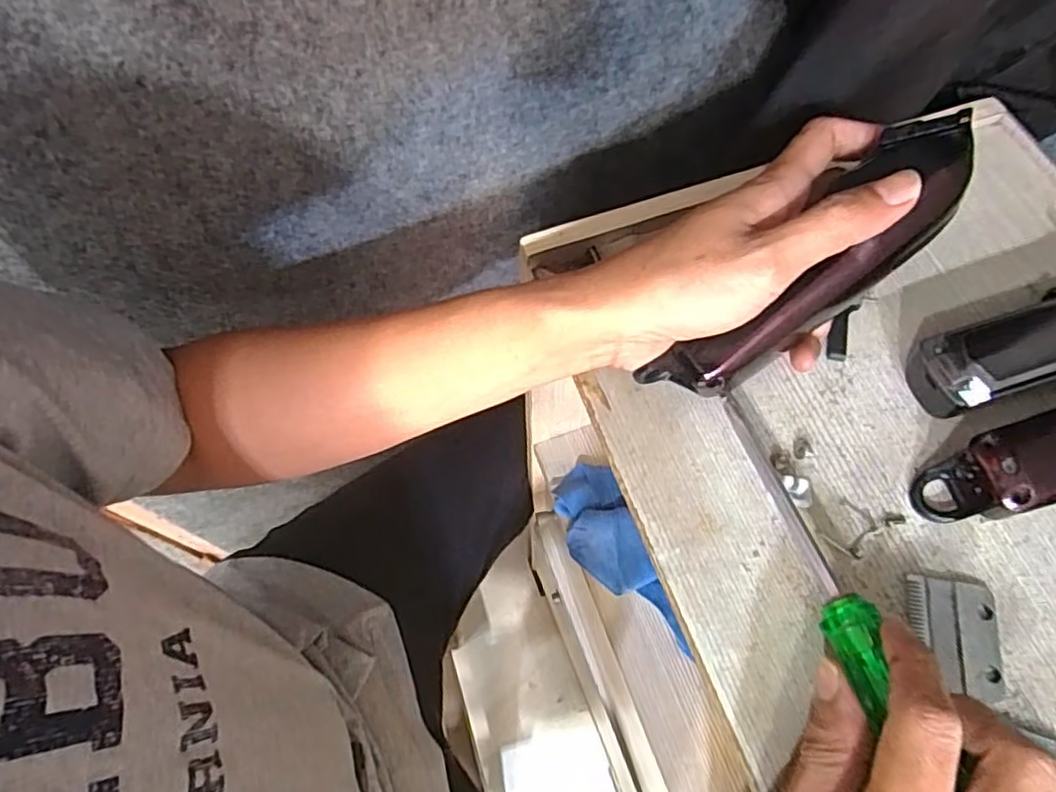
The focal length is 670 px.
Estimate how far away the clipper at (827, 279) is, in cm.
29.9
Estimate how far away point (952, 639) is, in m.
0.277
